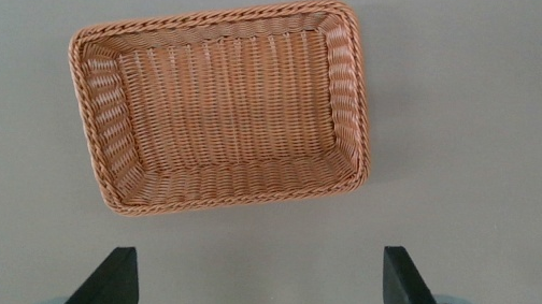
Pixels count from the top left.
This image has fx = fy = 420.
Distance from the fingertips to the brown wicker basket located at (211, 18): 0.36 meters.
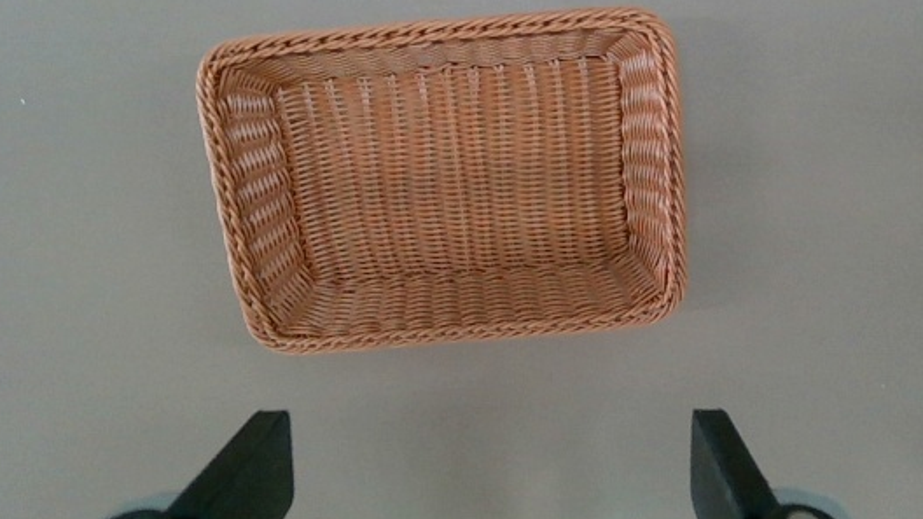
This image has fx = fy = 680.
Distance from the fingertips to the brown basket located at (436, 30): 0.36 meters.
